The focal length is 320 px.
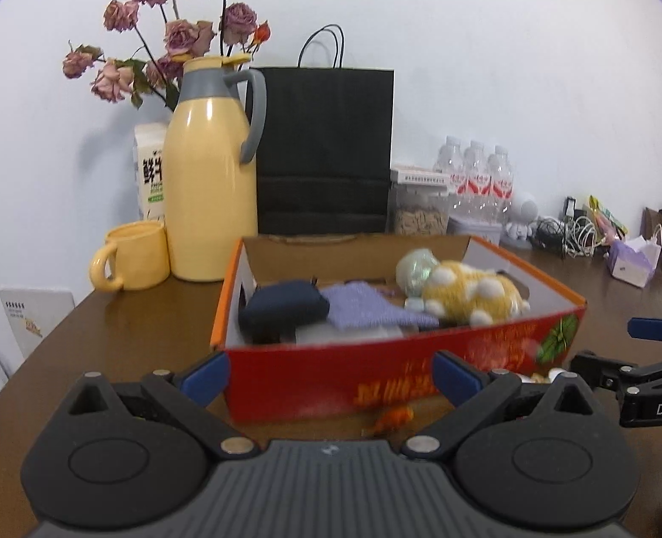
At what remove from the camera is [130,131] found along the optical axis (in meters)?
0.552

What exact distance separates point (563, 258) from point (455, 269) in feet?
1.759

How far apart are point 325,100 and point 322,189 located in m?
0.158

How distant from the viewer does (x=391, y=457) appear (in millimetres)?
55

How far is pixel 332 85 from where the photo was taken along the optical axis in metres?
0.478

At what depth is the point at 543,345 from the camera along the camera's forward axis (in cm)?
23.3

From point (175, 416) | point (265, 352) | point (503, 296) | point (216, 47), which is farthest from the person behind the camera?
point (216, 47)

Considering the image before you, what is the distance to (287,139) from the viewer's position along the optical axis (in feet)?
1.660

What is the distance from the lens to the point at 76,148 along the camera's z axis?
541 mm

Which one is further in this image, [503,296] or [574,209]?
[574,209]

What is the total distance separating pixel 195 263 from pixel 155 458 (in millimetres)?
391

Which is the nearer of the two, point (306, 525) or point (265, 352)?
point (306, 525)

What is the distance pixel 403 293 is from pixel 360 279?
0.062m

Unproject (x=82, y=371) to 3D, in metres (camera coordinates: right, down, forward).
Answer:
(-0.240, 0.097, 0.224)

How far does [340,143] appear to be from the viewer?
51.2 cm

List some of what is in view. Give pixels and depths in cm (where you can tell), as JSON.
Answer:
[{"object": "purple cloth", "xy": [367, 310]}, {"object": "red cardboard box", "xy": [376, 374], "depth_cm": 19.8}, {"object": "yellow thermos", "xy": [210, 183], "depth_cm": 37.6}, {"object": "dark blue pouch", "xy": [282, 310], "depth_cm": 23.7}, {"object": "black paper bag", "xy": [325, 149], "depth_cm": 51.5}, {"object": "yellow mug", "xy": [132, 257], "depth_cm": 36.8}]

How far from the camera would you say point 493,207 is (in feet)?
2.083

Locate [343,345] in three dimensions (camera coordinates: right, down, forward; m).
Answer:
(0.007, 0.045, 0.181)
